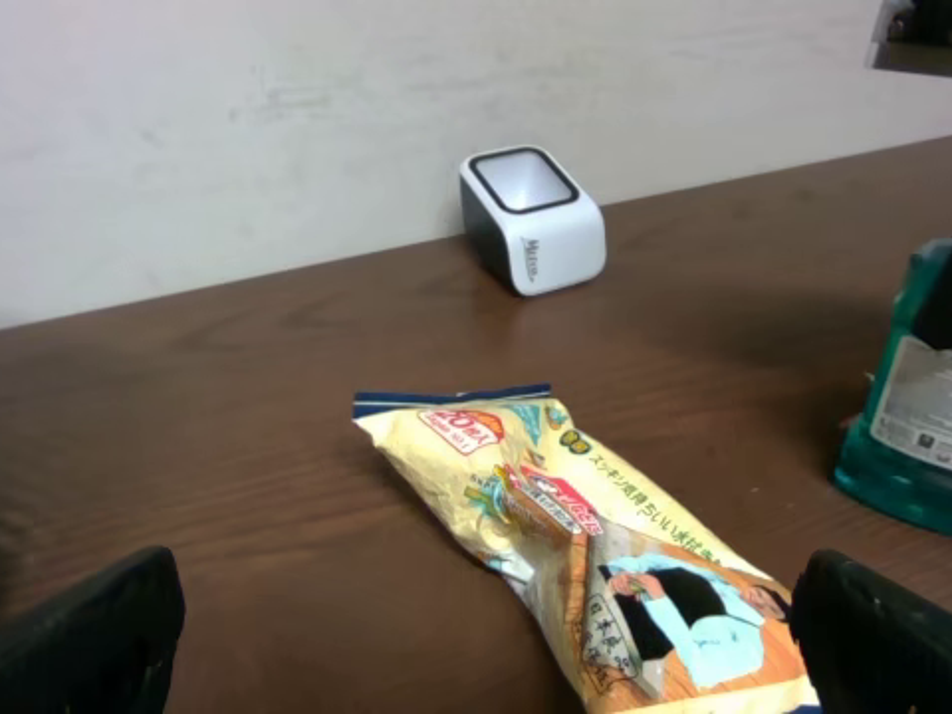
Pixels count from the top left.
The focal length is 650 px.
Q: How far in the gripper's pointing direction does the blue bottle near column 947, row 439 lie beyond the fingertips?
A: The blue bottle is 6.2 inches ahead.
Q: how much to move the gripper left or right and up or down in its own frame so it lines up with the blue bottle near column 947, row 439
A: The gripper should go 7.7 inches to the right and 3.0 inches down.
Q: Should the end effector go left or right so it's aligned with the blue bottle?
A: Should be right.
